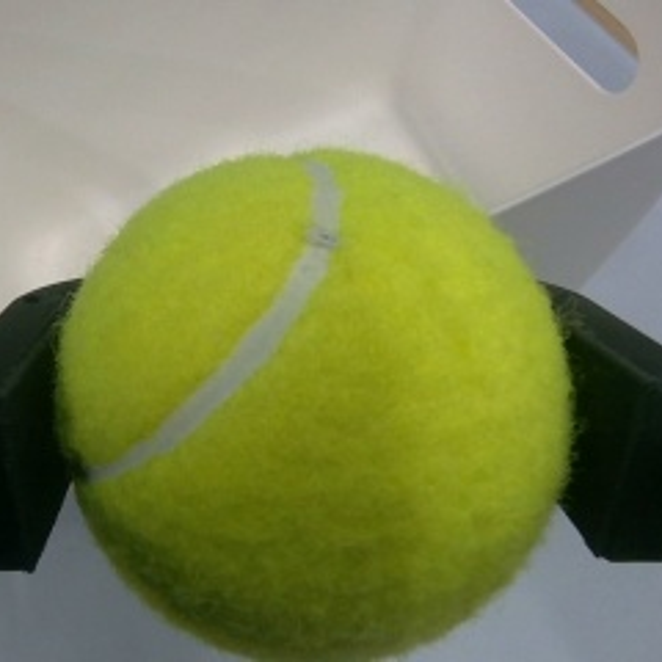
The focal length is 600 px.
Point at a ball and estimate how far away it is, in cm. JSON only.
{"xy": [313, 387], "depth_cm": 6.2}
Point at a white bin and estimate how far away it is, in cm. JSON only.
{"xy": [34, 108], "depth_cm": 27.0}
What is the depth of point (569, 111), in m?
0.244
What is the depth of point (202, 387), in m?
0.064
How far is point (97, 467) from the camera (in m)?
0.073
